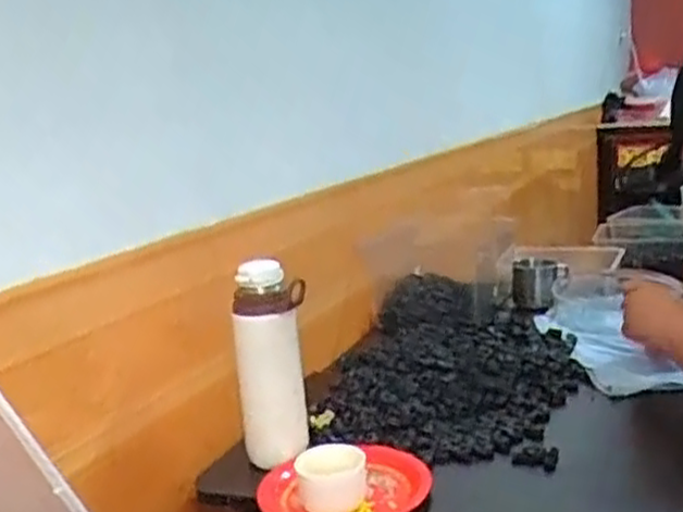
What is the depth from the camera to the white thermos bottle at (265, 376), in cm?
85.8
